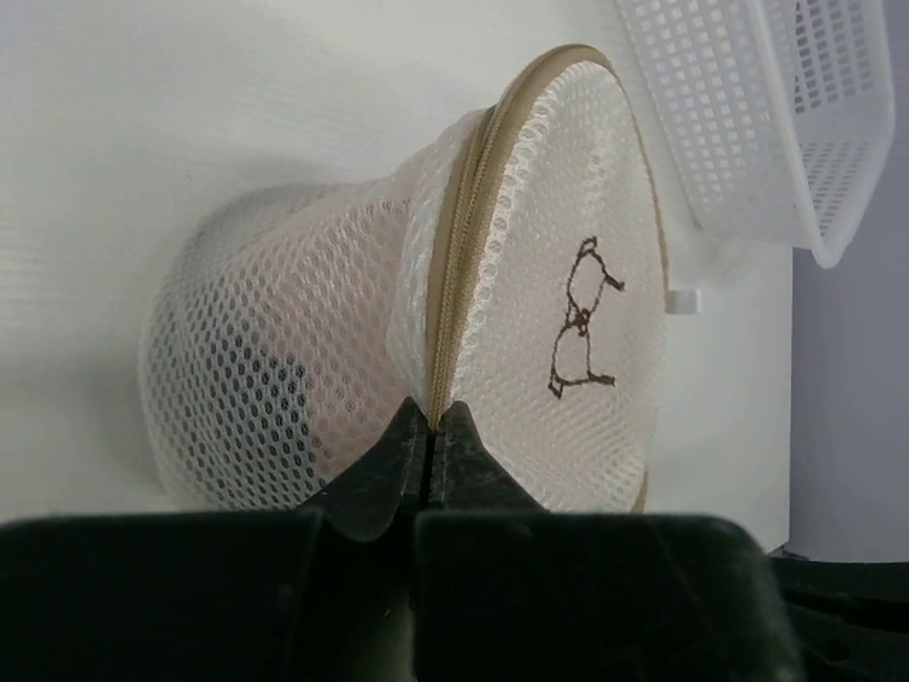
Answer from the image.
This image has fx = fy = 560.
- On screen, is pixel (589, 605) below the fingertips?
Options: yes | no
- yes
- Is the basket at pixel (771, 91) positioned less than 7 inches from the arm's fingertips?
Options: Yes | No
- No
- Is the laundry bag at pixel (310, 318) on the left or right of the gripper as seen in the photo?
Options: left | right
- left
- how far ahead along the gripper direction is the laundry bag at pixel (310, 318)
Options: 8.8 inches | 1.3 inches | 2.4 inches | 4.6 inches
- 1.3 inches
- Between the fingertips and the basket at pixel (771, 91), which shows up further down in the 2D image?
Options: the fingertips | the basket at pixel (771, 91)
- the fingertips
